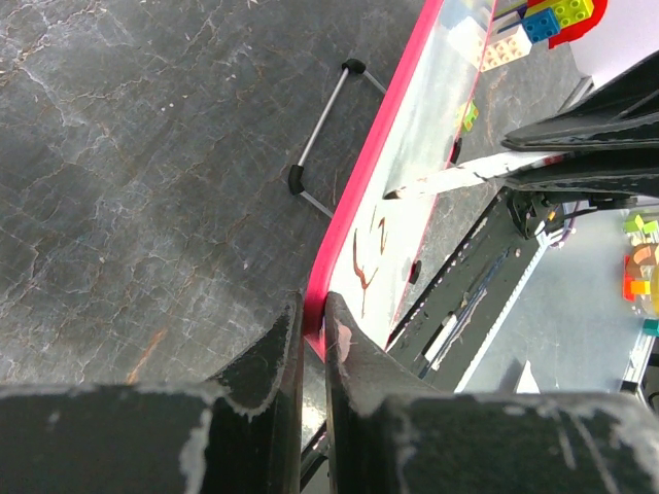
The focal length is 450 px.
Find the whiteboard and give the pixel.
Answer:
(400, 239)

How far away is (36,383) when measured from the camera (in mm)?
262

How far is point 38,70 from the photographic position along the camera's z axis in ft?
0.883

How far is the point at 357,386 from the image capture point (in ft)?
0.249

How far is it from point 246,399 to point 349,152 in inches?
15.02

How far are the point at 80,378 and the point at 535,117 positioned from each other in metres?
0.686

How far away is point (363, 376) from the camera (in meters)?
0.082

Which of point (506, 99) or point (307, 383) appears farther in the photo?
point (506, 99)

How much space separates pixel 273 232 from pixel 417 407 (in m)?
0.345

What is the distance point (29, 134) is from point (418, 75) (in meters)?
0.236

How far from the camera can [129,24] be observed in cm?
30.4

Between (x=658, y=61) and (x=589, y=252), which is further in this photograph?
(x=589, y=252)

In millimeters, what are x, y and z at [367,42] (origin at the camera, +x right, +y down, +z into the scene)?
(38, -207, 451)

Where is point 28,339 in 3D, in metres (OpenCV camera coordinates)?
(-0.181, 0.055, 0.261)

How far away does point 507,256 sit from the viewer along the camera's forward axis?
1.990 ft

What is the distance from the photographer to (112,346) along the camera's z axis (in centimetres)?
29.1

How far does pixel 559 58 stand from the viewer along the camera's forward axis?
0.748 metres

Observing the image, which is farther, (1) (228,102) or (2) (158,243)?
(1) (228,102)
